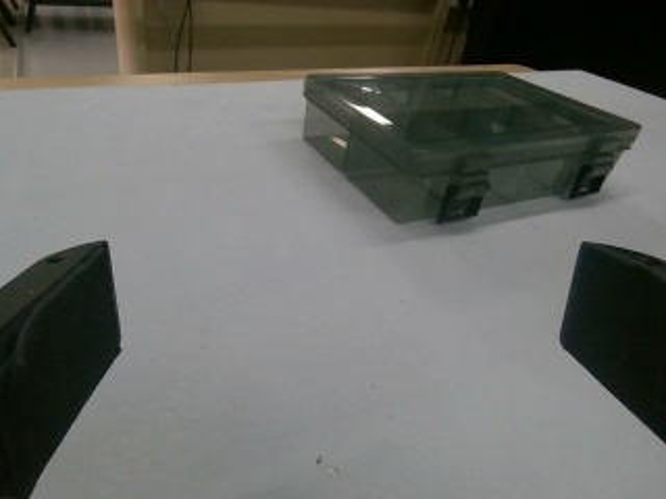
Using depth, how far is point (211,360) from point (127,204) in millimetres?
119
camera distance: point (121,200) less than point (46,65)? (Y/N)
Y
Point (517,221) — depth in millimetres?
296
